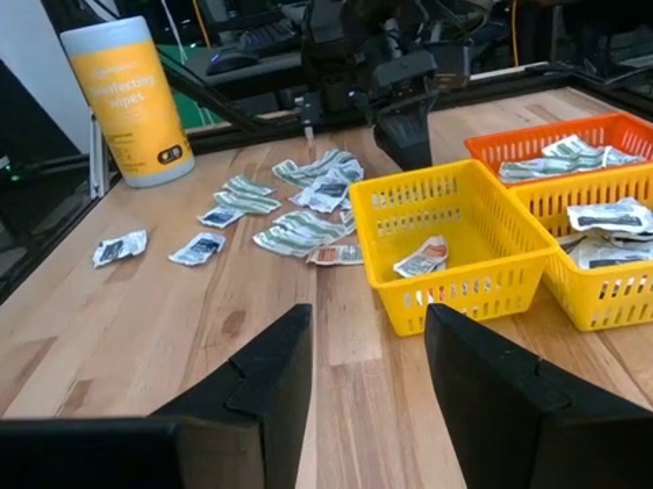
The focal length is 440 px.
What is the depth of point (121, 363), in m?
0.32
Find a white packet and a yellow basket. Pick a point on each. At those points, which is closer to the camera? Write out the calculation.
White packet: at (124, 246), depth ~ 47.8 cm
Yellow basket: at (448, 198), depth ~ 38.8 cm
Compare the depths: 38.8 < 47.8
Answer: yellow basket
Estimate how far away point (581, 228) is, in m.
0.28
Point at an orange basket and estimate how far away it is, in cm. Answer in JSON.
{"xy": [622, 131], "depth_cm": 40.6}
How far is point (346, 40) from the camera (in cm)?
46.0
